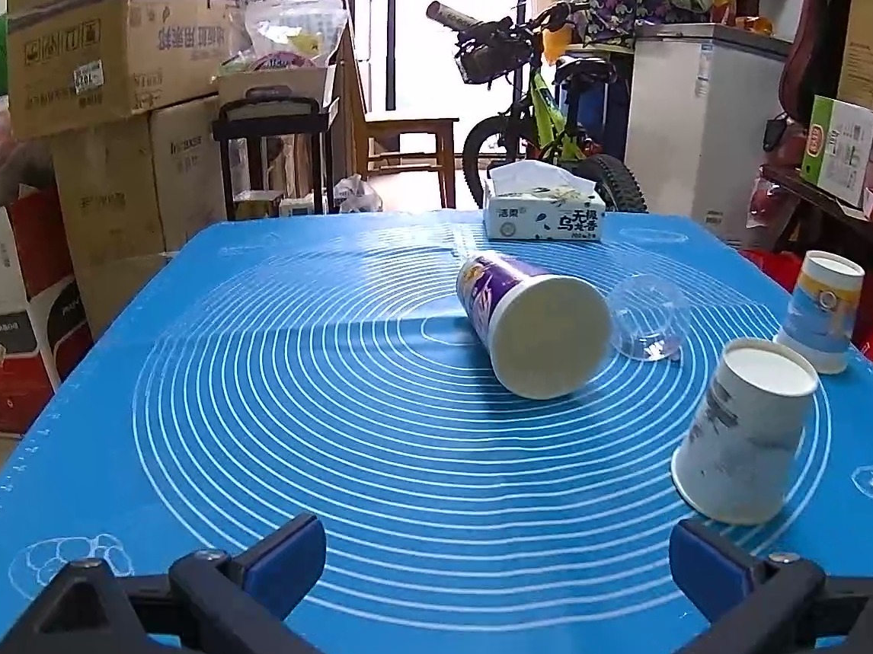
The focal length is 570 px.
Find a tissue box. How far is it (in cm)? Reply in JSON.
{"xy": [532, 201], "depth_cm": 61.7}
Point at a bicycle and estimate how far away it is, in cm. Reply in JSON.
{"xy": [494, 49], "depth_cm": 145.6}
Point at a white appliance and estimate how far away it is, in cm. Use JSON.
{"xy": [705, 84], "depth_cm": 134.8}
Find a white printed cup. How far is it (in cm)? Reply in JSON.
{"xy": [730, 469], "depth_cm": 26.8}
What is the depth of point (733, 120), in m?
1.375
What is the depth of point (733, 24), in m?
1.308
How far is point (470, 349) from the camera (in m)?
0.423
